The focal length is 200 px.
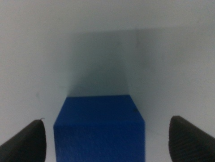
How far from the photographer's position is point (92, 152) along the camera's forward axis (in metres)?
0.117

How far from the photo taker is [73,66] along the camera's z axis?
0.519 ft

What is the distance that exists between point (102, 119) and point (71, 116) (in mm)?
20

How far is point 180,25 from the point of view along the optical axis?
155 mm

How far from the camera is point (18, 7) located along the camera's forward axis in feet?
0.485

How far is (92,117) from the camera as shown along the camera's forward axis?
122mm

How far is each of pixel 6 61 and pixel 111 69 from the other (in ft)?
0.269

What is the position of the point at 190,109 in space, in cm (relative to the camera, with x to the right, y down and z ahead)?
(6.9, 2.3, 16.9)

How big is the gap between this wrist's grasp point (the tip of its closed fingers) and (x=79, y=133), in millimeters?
17

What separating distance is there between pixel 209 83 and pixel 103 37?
0.093m

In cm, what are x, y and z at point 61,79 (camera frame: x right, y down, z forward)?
(-3.6, -0.1, 16.0)

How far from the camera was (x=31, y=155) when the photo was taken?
9.7 centimetres

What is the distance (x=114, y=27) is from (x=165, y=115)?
83 mm

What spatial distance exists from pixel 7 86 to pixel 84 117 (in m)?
0.077

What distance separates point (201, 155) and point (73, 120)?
0.067 metres

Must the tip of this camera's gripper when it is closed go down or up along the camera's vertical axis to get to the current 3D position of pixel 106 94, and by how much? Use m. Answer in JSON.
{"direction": "up", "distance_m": 0.018}

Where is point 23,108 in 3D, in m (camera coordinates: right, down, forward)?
(-0.068, 0.022, 0.164)

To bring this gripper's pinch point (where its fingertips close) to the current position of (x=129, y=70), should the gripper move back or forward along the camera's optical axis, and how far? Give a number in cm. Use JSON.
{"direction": "forward", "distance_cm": 4.2}

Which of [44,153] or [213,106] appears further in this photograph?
[213,106]

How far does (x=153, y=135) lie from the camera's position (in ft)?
0.568

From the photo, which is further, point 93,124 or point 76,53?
point 76,53

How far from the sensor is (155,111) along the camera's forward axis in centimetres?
16.8

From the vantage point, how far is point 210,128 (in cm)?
17.3

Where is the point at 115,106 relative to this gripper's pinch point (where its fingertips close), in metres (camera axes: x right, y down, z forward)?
(0.005, -0.012, 0.022)

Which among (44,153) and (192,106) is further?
(192,106)
